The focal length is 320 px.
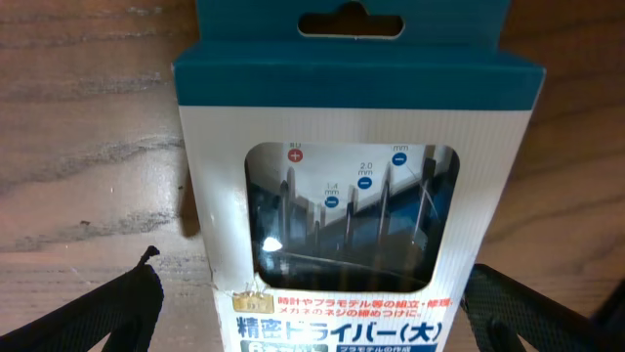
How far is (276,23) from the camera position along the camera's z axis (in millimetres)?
76

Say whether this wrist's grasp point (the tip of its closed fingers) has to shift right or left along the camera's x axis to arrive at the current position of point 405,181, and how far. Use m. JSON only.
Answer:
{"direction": "right", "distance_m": 0.028}

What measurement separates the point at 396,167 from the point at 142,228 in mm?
86

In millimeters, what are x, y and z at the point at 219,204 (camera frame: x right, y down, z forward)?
(-22, 7, 77)

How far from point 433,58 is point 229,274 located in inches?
2.92

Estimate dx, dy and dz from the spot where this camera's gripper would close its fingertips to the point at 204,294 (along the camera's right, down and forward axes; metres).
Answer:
(-0.041, 0.012, 0.029)

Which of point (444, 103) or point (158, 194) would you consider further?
point (158, 194)

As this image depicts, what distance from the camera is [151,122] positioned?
9.0cm

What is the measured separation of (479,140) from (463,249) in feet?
0.102

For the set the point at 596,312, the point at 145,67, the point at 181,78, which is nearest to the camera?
the point at 181,78

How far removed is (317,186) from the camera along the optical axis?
92 mm

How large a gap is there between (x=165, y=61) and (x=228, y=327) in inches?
3.16

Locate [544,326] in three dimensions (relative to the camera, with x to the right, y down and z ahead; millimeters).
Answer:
(49, 32, 65)

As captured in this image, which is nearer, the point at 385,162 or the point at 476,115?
the point at 476,115

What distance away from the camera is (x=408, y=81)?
0.209ft

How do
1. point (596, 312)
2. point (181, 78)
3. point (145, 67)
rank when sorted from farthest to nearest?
1. point (596, 312)
2. point (145, 67)
3. point (181, 78)

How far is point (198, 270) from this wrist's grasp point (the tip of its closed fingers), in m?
0.047

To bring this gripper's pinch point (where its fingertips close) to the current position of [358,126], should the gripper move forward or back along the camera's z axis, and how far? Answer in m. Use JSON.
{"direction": "back", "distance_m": 0.027}

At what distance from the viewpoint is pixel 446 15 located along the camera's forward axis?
0.076 m

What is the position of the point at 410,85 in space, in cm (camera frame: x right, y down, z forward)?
(2.0, -1.8, 6.4)

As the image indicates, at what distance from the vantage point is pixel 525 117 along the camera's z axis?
0.067 m

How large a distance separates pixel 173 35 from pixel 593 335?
4.43 inches

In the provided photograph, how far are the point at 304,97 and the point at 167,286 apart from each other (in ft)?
0.318

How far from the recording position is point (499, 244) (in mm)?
113

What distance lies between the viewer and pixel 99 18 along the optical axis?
7.8 centimetres

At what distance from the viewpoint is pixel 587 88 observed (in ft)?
0.287
